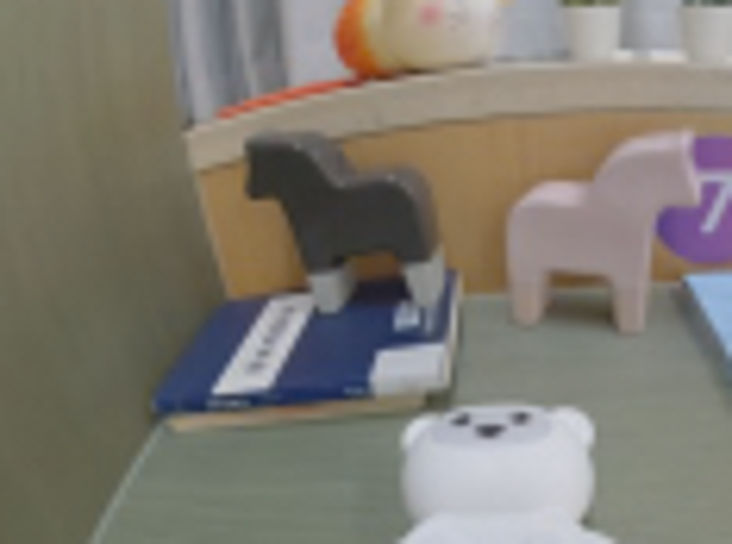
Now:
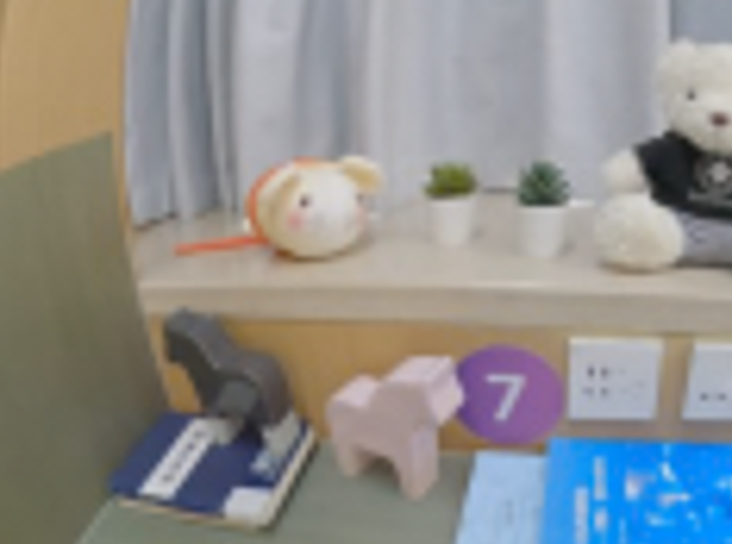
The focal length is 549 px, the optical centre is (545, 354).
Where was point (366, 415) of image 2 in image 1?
[576, 217]
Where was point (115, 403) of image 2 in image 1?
[160, 284]
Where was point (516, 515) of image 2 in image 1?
out of view
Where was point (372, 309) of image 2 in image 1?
[555, 97]
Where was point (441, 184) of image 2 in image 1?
out of view
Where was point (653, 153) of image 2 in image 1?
out of view
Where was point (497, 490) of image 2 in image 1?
out of view
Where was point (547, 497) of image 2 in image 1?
out of view
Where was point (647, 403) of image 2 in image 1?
out of view
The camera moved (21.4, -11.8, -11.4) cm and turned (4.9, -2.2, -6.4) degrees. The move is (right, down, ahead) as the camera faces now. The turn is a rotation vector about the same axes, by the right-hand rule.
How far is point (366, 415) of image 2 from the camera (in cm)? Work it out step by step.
Match in image 1: (576, 217)
Lens distortion: too large to triangulate
Depth ≈ 49.5 cm
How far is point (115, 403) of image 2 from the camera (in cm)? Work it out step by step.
Match in image 1: (160, 284)
Lens distortion: too large to triangulate
Depth ≈ 49.5 cm
